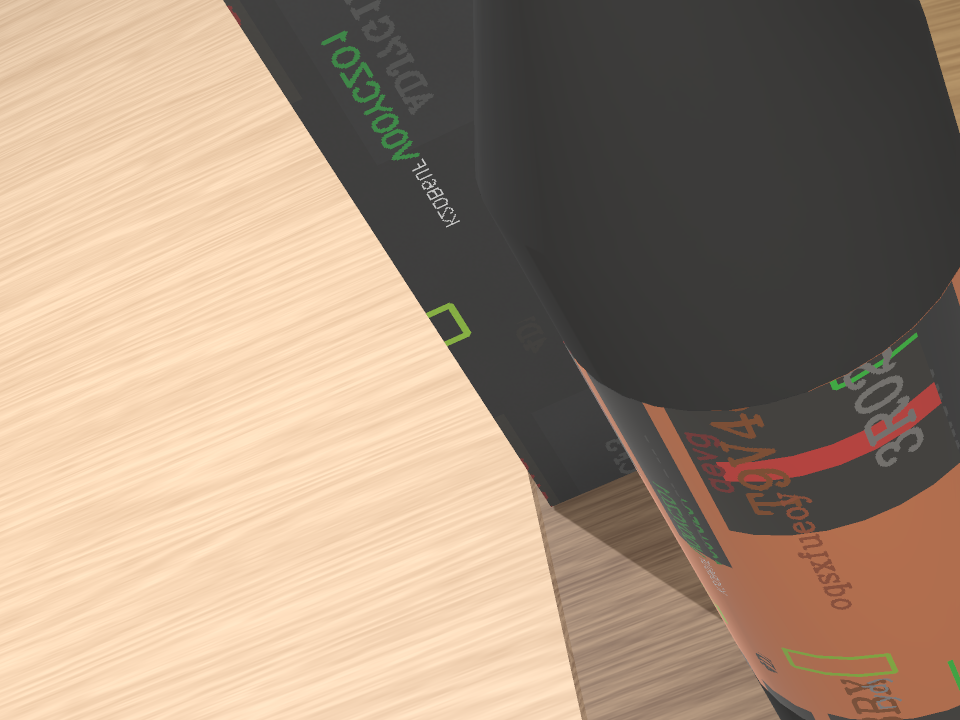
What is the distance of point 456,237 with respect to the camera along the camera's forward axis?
0.408m

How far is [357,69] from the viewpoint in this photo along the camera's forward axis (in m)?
0.372

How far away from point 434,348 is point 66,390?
45.1 cm

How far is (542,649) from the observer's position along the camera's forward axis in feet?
4.350

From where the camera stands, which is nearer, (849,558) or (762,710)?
(849,558)

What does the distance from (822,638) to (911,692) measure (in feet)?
0.082

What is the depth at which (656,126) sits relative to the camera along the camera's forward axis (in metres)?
0.239

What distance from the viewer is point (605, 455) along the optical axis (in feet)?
1.533

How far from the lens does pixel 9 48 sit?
2.407 meters

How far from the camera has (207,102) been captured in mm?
2083

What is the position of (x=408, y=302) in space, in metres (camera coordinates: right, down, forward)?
(-0.071, -0.057, 1.671)

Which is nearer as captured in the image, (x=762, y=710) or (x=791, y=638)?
(x=791, y=638)

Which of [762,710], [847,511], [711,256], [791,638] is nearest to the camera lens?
[711,256]

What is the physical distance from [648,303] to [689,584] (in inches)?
7.82

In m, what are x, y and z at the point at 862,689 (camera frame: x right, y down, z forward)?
(0.075, 0.065, 0.332)

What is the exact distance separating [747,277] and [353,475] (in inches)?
51.46

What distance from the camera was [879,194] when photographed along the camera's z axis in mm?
250

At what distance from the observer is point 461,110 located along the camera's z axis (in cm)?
38.3

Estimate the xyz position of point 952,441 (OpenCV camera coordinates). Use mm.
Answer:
(81, 14, 288)

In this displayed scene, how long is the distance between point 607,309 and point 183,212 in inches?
68.00

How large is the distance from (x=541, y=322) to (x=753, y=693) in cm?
10.6

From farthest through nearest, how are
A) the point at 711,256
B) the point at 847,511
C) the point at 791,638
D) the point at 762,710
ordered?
the point at 762,710 > the point at 791,638 > the point at 847,511 > the point at 711,256

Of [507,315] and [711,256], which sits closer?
[711,256]
